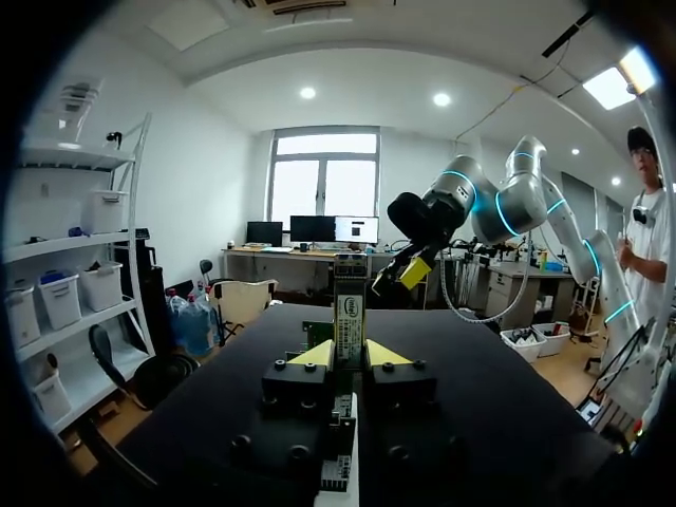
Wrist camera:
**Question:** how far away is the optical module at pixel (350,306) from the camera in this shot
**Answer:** The distance from the camera to the optical module at pixel (350,306) is 0.111 metres.

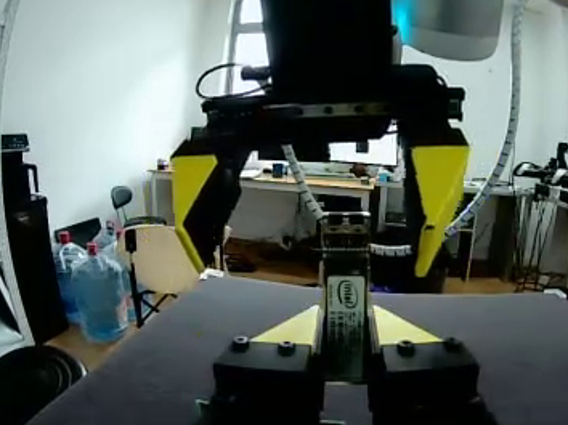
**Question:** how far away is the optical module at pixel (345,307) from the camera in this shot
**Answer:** The distance from the camera to the optical module at pixel (345,307) is 0.108 metres.

